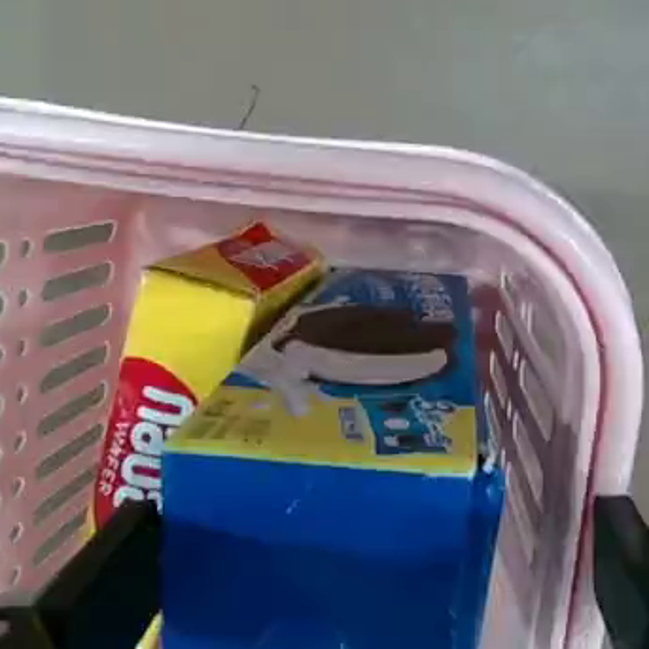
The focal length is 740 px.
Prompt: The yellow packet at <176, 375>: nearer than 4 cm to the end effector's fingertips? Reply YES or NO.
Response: NO

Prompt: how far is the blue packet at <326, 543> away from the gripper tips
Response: 2.1 cm

